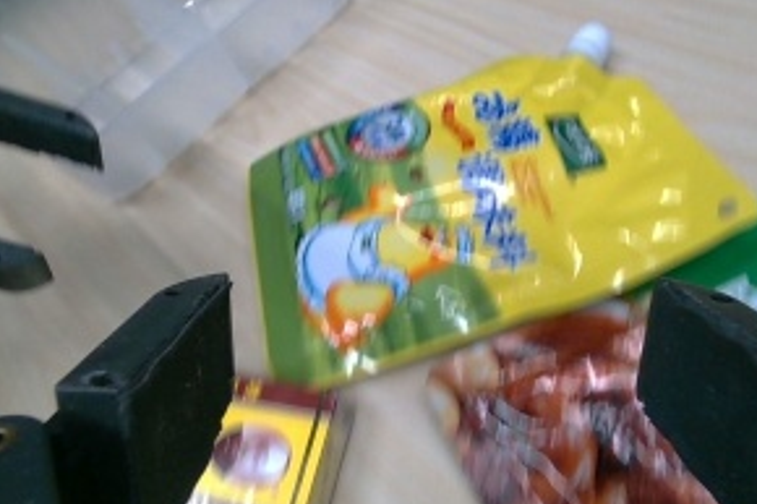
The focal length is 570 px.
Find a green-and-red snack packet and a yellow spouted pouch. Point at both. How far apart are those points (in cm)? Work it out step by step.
Green-and-red snack packet: at (572, 460), depth: about 19.2 cm
Yellow spouted pouch: at (481, 197), depth: about 24.9 cm
Offset across the image: about 9.8 cm
Depth offset = 24.9 - 19.2 = 5.7 cm
Straight-line distance = sqrt(offset across the image^2 + depth offset^2) = sqrt(9.8^2 + 5.7^2) = 11.3 cm
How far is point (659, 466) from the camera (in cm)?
18.4
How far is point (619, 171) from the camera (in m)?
0.247
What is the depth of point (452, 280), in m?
0.233
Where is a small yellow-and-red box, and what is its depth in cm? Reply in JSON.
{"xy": [264, 466], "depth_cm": 20.6}
